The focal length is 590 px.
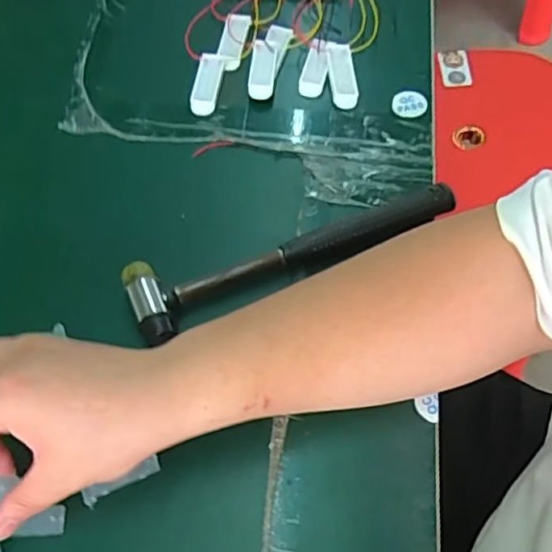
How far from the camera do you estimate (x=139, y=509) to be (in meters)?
0.335

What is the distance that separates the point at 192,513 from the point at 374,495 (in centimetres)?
10.9

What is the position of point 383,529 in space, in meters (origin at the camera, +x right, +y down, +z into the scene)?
(0.063, 0.149, 0.327)

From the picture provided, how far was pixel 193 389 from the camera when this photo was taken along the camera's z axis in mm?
298

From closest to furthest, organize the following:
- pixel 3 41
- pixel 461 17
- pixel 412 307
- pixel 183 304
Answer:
pixel 412 307 → pixel 183 304 → pixel 3 41 → pixel 461 17

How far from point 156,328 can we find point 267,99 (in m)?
0.224

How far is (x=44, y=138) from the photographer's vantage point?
0.497 metres

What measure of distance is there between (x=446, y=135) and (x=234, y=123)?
0.428 meters

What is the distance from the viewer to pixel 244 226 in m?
0.450

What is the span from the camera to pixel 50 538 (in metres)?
0.330

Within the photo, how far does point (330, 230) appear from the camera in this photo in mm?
418

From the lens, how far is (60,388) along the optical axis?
28.8cm

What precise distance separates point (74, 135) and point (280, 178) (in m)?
0.171

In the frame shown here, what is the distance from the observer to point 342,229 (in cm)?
42.0

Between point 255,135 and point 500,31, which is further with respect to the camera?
point 500,31

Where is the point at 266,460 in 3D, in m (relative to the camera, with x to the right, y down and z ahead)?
(-0.006, 0.114, 0.349)

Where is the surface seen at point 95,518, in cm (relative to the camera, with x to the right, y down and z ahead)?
(-10.8, 14.5, 33.4)

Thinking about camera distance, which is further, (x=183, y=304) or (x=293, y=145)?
(x=293, y=145)

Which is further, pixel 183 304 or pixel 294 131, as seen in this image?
pixel 294 131

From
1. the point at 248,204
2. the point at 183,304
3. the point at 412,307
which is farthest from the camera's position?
the point at 248,204

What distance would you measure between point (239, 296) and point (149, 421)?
14.0 cm

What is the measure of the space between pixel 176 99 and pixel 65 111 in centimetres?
9.2

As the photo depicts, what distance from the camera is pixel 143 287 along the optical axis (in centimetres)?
39.1
